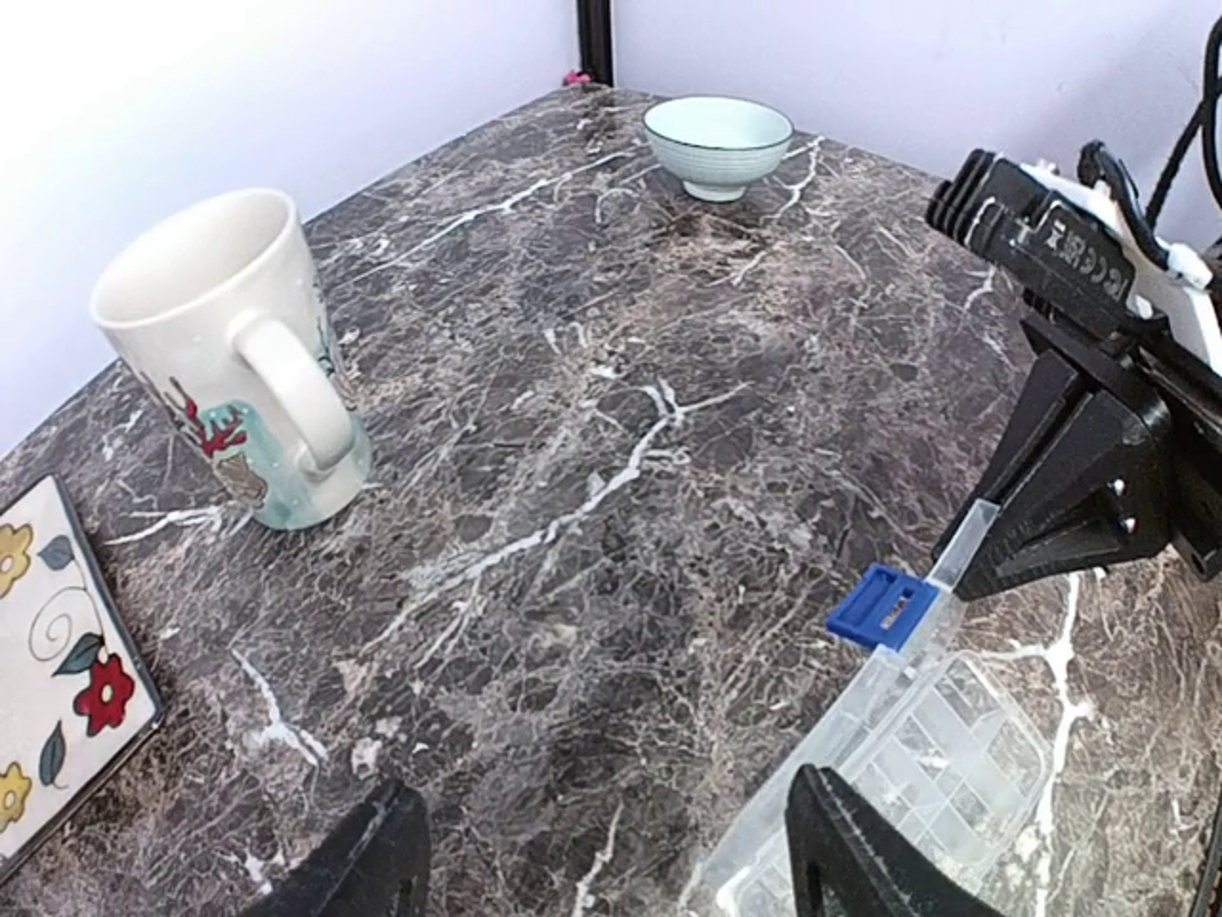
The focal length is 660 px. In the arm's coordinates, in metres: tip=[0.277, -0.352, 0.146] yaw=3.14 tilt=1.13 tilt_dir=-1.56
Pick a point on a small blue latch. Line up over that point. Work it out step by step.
Small blue latch: pixel (888, 602)
Where the gripper would land: (621, 875)
Error right in the image ≈ 0.067 m
Error up in the image ≈ 0.050 m
Image right, in the arm's axes = (cos(yaw), sin(yaw)) = (cos(3.14), sin(3.14)) = (-1.000, 0.002)
Image up, in the arm's axes = (-sin(yaw), cos(yaw)) = (-0.002, -1.000)
Move = error right * image right + error up * image up = 0.067 * (-1.000, 0.002) + 0.050 * (-0.002, -1.000) = (-0.067, -0.050) m
Goal = tip + move = (0.277, -0.352) + (-0.067, -0.050) = (0.210, -0.402) m
Length of the move = sqrt((-0.067)^2 + (-0.050)^2) = 0.084 m
Already lined up (within 0.02 m)? 0.084 >= 0.02, so no
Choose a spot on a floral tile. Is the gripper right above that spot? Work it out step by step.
Floral tile: pixel (79, 696)
Where the gripper would land: (621, 875)
Error right in the image ≈ -0.249 m
Error up in the image ≈ 0.047 m
Image right, in the arm's axes = (cos(yaw), sin(yaw)) = (cos(3.14), sin(3.14)) = (-1.000, 0.002)
Image up, in the arm's axes = (-sin(yaw), cos(yaw)) = (-0.002, -1.000)
Move = error right * image right + error up * image up = -0.249 * (-1.000, 0.002) + 0.047 * (-0.002, -1.000) = (0.249, -0.047) m
Goal = tip + move = (0.277, -0.352) + (0.249, -0.047) = (0.526, -0.399) m
Length of the move = sqrt(0.249^2 + (-0.047)^2) = 0.253 m
Lined up (within 0.02 m)? 0.253 >= 0.02, so no
